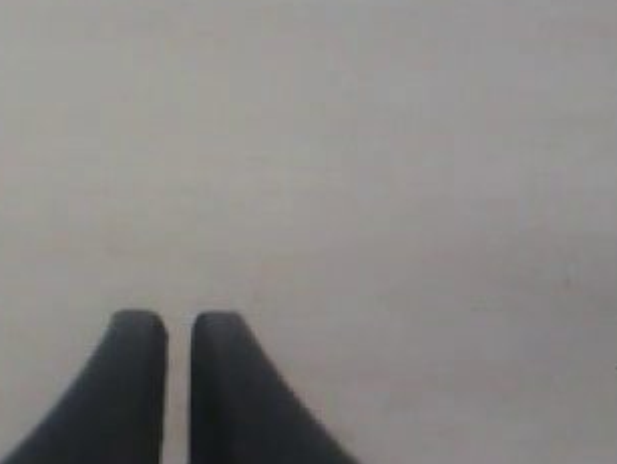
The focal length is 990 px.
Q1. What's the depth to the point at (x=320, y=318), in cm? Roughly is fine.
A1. From where the picture was taken, the point at (x=320, y=318) is about 39 cm away.

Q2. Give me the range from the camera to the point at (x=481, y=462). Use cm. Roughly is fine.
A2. From where the picture was taken, the point at (x=481, y=462) is about 34 cm away.

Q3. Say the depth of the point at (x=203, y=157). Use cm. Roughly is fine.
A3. The point at (x=203, y=157) appears at a camera distance of 47 cm.

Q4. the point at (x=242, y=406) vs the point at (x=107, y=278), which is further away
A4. Between the point at (x=242, y=406) and the point at (x=107, y=278), the more distant from the lens is the point at (x=107, y=278).

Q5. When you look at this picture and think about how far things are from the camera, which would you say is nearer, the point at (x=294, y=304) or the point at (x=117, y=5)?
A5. When the point at (x=294, y=304) and the point at (x=117, y=5) are compared by distance to the camera, the closer is the point at (x=294, y=304).

